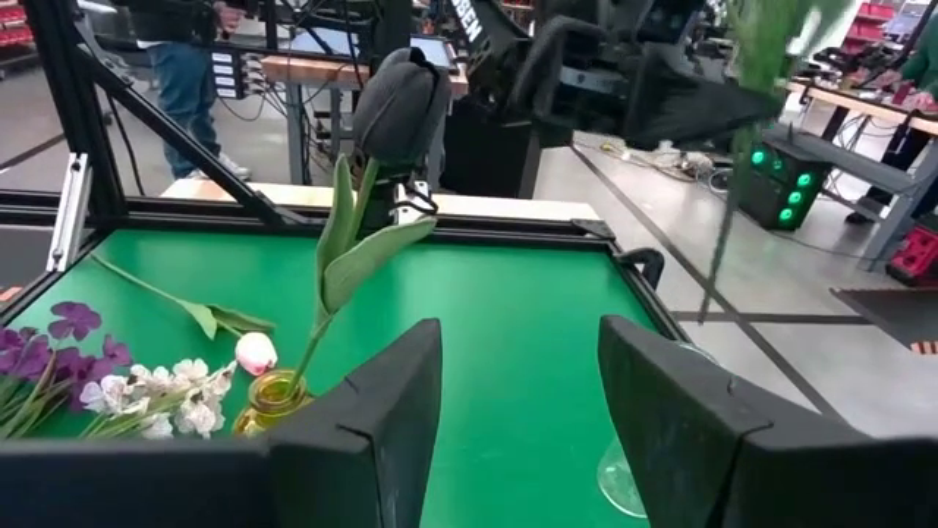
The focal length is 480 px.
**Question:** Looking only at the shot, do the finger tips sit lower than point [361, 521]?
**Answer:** no

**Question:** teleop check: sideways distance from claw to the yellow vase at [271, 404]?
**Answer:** left 13.5 cm

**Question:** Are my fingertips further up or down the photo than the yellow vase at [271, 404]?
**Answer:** up

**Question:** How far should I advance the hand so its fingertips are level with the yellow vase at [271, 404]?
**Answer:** 15.1 cm

